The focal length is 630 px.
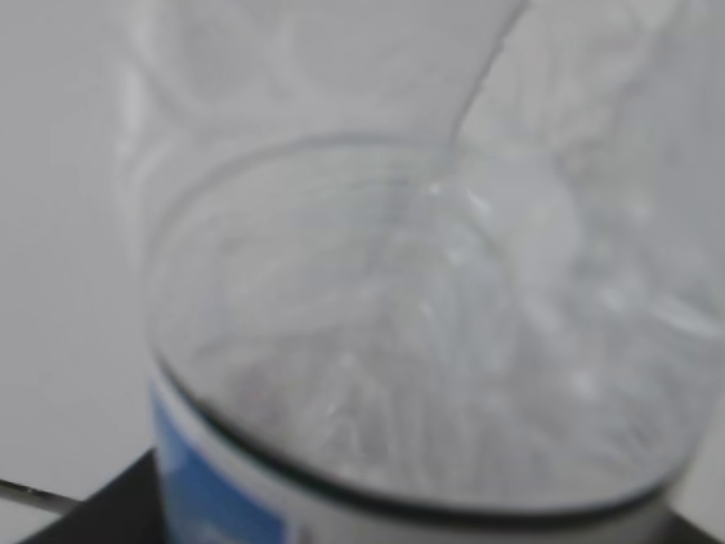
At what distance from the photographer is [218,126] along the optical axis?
25.4cm

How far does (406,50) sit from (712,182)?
0.135 meters

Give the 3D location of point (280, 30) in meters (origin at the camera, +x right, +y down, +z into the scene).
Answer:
(-0.033, -0.097, 0.253)

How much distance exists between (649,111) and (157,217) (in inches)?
8.08

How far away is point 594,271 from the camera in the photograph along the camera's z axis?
10.61 inches

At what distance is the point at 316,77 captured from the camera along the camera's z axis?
0.257 metres

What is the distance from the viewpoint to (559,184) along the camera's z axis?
26.7 cm

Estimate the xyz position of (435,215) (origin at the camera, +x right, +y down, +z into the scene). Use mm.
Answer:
(32, -24, 272)

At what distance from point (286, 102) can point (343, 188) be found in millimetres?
42

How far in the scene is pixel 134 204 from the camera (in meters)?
0.250

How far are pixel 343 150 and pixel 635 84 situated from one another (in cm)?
12.4

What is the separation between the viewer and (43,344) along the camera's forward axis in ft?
0.881

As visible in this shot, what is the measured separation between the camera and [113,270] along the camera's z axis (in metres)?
0.267

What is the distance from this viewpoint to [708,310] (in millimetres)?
247

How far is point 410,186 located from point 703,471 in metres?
0.156

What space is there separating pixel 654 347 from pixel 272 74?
7.47 inches

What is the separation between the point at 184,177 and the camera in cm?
25.3

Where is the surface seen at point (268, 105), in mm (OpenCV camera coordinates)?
(-38, -68, 256)
